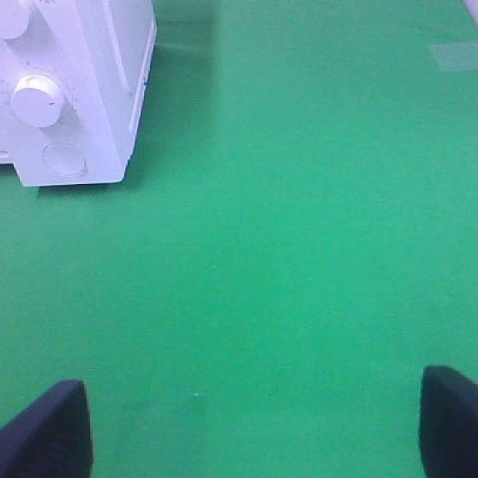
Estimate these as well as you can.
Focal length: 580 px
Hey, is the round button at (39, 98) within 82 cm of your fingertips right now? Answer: yes
